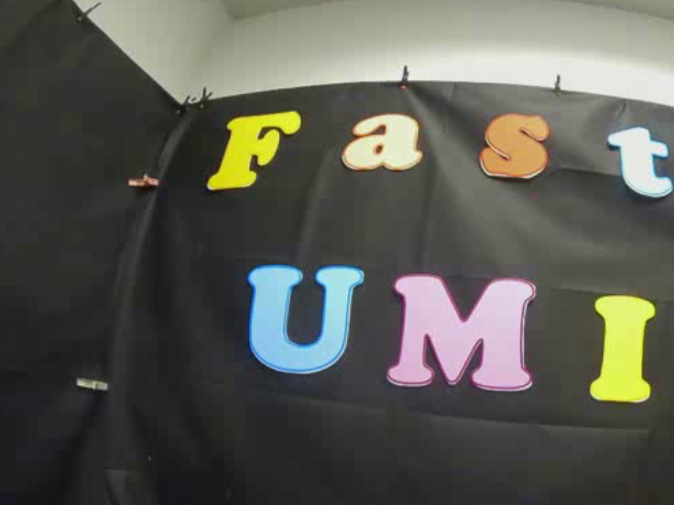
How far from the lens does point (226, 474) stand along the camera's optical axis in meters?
1.142

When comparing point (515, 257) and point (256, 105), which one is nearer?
point (515, 257)

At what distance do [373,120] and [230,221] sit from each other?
0.559 metres

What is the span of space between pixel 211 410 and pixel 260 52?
1.585 meters

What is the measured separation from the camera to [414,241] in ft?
3.857

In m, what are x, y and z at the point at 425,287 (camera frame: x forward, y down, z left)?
(1.121, 0.106, -0.230)

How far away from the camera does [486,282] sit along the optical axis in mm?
1077

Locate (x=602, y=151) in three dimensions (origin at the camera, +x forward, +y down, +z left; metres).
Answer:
(1.097, -0.378, -0.740)

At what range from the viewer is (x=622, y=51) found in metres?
1.287

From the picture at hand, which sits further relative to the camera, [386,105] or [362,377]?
[386,105]

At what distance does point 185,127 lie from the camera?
5.202ft

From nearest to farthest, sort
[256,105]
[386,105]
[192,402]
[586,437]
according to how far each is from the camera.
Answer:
[586,437] → [192,402] → [386,105] → [256,105]

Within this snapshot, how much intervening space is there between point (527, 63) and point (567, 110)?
32.3 cm

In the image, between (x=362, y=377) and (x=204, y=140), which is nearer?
(x=362, y=377)

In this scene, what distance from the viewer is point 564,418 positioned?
90.6 cm

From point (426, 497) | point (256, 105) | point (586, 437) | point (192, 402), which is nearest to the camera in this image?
point (586, 437)

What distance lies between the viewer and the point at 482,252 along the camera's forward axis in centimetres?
110.7

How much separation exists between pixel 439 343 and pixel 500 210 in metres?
0.448

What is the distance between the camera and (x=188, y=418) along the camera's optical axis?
121.9cm

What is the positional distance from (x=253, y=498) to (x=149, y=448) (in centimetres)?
41.9

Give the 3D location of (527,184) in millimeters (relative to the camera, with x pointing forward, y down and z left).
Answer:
(1138, -233, -515)

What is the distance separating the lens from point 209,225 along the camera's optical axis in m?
1.382

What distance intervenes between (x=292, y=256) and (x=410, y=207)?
367mm
